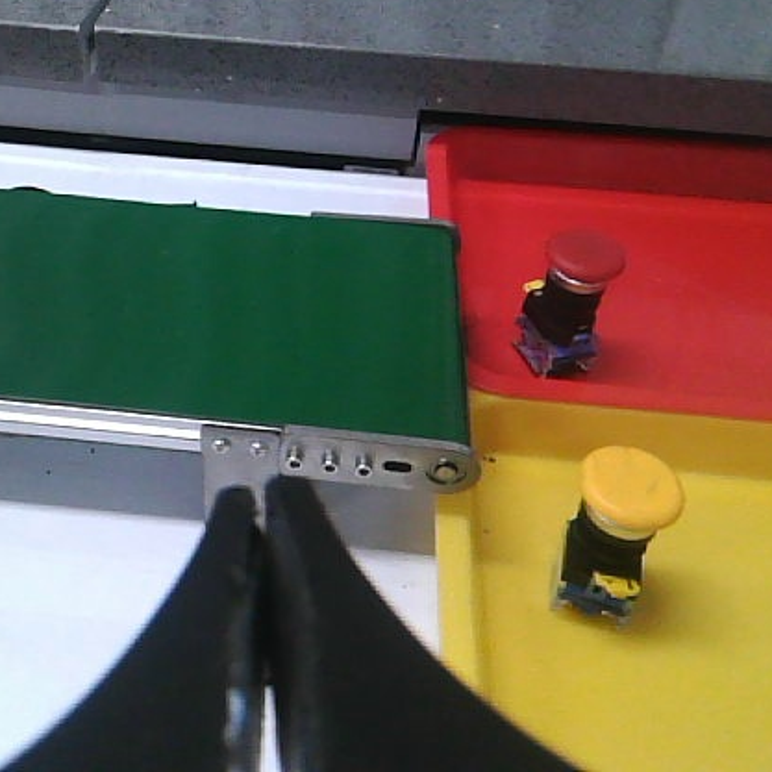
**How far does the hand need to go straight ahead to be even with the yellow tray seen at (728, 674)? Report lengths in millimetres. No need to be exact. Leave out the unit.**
194

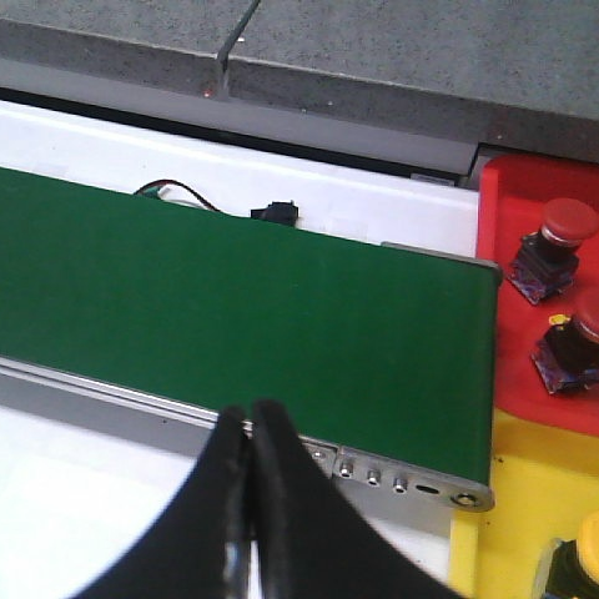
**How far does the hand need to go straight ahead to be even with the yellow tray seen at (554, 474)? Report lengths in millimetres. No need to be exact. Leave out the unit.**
218

